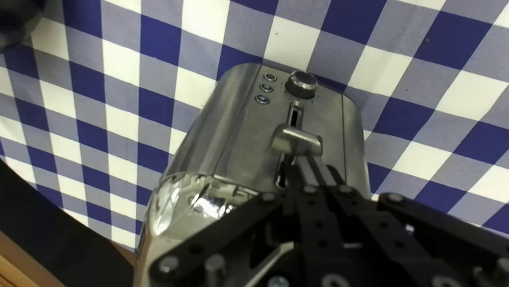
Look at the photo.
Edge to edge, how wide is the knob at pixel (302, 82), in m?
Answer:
Roughly 0.026 m.
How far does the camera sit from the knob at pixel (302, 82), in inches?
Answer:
Roughly 9.7 in.
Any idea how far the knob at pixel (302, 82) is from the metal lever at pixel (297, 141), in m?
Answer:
Roughly 0.087 m.
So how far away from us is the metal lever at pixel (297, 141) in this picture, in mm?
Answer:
Roughly 177 mm.
